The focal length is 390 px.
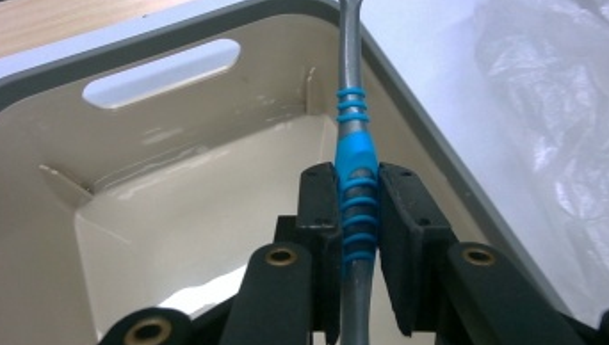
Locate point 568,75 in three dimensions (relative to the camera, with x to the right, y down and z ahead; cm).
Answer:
(19.3, -7.1, 27.0)

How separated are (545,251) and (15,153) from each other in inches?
11.45

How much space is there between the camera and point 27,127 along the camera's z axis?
19.4 centimetres

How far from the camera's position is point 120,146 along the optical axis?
23.1 centimetres

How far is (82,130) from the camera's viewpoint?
211 mm

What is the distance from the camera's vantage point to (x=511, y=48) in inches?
11.15

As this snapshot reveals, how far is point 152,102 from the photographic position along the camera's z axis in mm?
219

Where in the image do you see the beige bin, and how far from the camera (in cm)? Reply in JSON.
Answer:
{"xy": [0, 116], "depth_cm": 18.3}

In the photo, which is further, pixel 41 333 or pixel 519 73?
pixel 519 73

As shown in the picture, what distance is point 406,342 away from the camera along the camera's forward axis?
202 millimetres

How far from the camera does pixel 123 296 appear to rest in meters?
0.219

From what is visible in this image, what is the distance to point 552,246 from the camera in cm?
22.2

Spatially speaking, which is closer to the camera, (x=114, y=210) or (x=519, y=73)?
(x=114, y=210)

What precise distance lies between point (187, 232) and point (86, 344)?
0.243 feet

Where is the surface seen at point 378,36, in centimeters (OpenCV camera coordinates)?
(5.9, -10.8, 30.1)

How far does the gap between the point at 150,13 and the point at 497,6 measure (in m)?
0.296

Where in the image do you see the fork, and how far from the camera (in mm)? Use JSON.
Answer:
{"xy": [355, 134], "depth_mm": 92}

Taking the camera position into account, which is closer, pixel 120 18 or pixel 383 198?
pixel 383 198

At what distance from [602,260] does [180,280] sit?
0.805 feet
